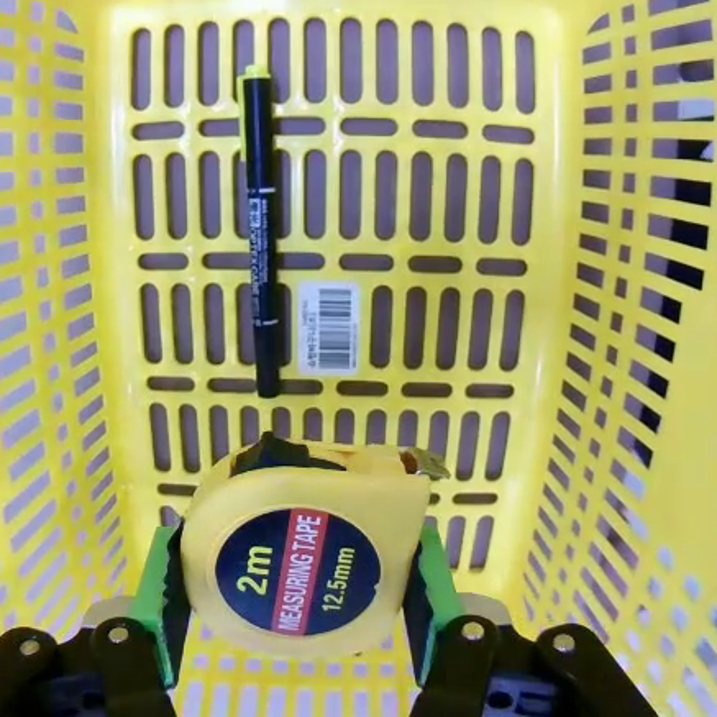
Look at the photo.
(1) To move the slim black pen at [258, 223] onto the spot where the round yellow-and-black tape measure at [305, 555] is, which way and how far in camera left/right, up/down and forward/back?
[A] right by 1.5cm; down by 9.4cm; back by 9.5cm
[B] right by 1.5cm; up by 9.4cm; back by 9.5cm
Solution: [A] right by 1.5cm; down by 9.4cm; back by 9.5cm
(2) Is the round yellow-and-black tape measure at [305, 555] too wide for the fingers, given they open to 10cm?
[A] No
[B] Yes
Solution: [A] No
